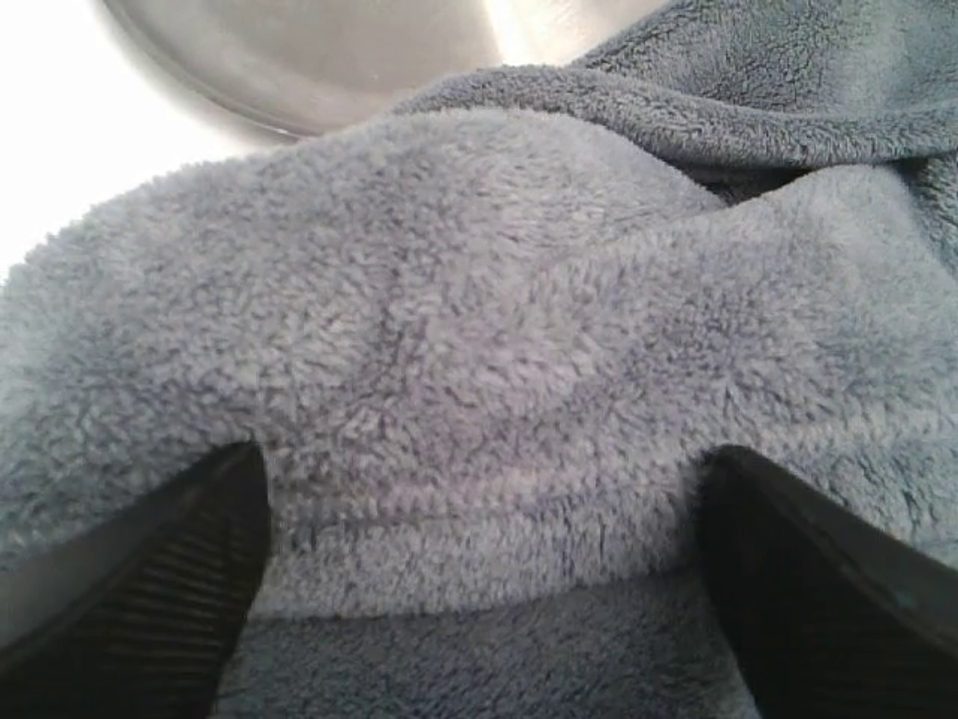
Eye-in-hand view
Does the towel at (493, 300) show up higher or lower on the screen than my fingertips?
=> higher
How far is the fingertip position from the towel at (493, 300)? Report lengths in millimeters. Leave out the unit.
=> 39
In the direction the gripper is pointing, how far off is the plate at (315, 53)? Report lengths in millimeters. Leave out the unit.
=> 179
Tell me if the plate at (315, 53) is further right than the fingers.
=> no
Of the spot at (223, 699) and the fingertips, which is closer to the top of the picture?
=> the fingertips
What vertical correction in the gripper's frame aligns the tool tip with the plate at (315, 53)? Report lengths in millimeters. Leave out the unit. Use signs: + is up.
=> 73
